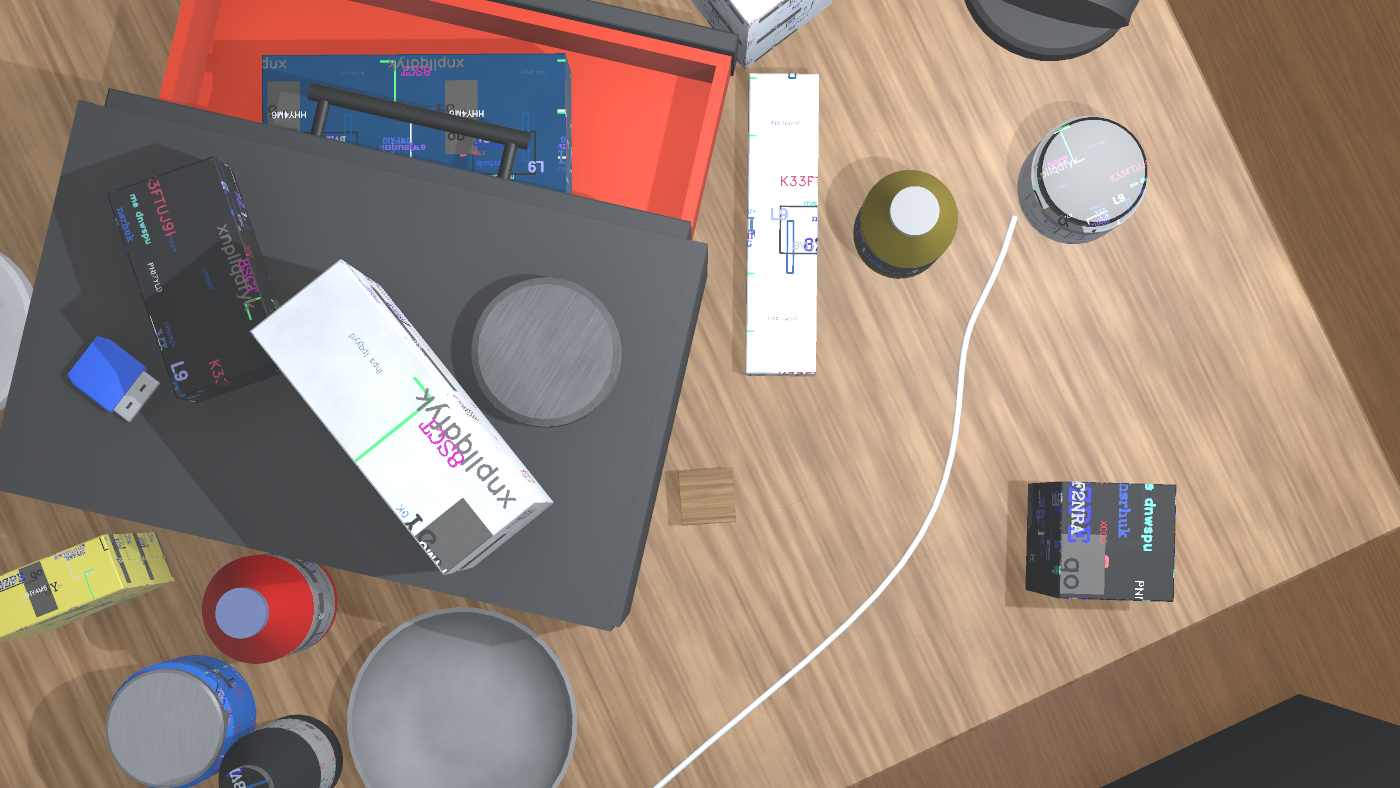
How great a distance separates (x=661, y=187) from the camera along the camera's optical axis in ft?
6.567

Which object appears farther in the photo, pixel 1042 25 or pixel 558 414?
pixel 1042 25

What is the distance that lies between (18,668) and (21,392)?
12.00 inches

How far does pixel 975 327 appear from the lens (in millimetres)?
2010

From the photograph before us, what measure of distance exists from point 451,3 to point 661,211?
0.199 metres

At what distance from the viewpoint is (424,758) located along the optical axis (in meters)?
1.996

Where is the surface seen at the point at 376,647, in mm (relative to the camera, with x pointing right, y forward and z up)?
(-209, 1963, -164)

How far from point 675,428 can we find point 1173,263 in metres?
0.347

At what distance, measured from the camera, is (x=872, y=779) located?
9.375 ft

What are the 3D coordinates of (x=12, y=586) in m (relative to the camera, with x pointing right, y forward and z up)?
(-0.413, 1.827, -0.116)

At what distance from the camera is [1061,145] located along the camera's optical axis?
1.903m

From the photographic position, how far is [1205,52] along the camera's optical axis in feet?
9.456

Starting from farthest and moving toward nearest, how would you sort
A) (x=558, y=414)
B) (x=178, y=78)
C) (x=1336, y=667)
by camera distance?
(x=1336, y=667), (x=178, y=78), (x=558, y=414)

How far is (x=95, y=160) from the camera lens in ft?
5.805

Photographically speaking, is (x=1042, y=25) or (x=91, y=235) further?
(x=1042, y=25)

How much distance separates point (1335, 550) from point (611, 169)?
539 mm

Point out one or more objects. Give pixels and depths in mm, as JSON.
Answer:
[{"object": "box", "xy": [1101, 540], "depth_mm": 1816}]

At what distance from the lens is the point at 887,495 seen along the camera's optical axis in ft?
6.580
